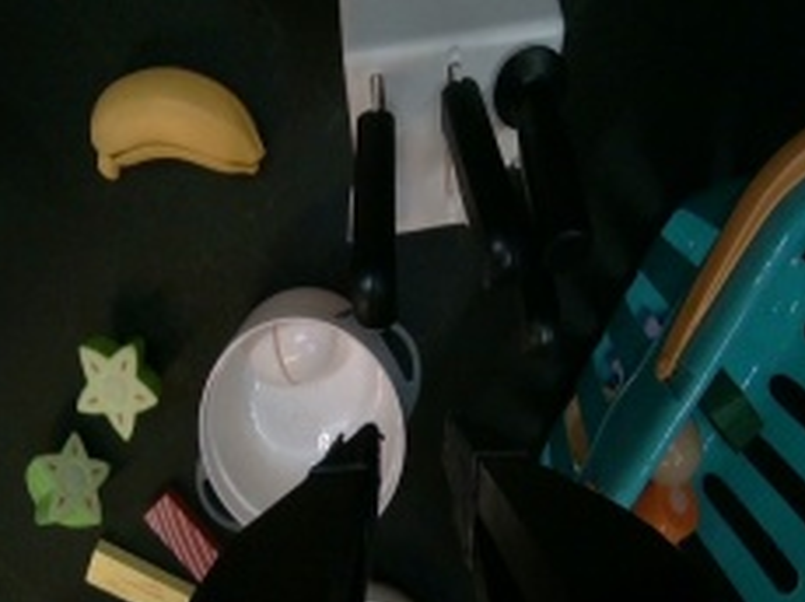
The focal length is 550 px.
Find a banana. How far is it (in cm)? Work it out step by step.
Pixel: (155, 113)
Endpoints: (92, 123), (249, 119)
Size in pixels = √((249 - 92)² + (123 - 119)²) = 157 px
Physical size ≈ 8.0 cm
Distance = focal length × physical size / size in pixels = 550 × 8.0 / 157 = 28.0 cm
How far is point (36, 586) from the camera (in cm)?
41.3
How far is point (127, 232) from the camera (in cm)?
32.1
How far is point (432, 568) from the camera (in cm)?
41.2
